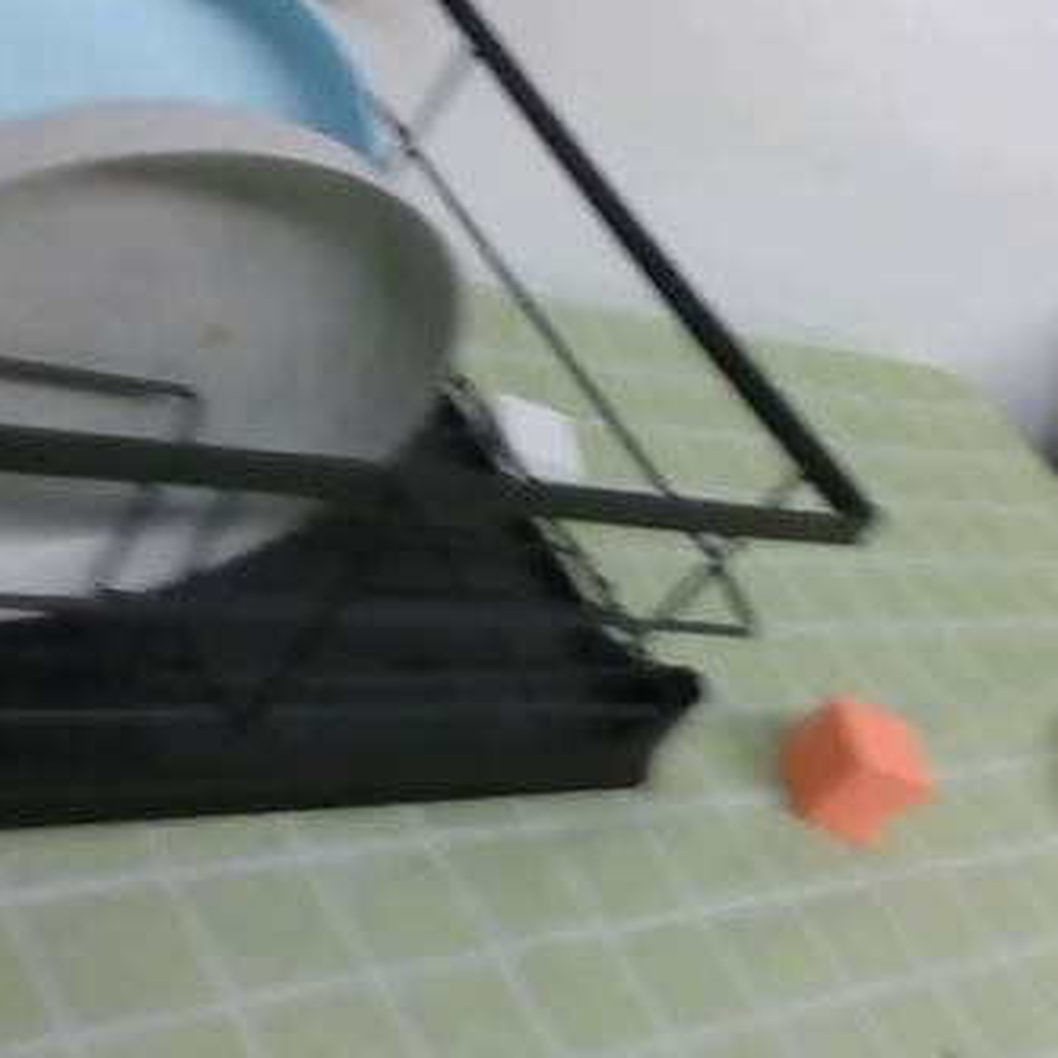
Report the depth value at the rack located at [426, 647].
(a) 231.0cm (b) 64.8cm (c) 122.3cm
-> (b) 64.8cm
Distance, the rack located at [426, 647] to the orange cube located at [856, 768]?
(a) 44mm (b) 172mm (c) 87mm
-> (b) 172mm
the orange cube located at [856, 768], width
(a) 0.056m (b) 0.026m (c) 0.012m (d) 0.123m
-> (a) 0.056m
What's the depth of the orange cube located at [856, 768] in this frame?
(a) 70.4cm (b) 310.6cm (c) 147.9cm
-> (a) 70.4cm
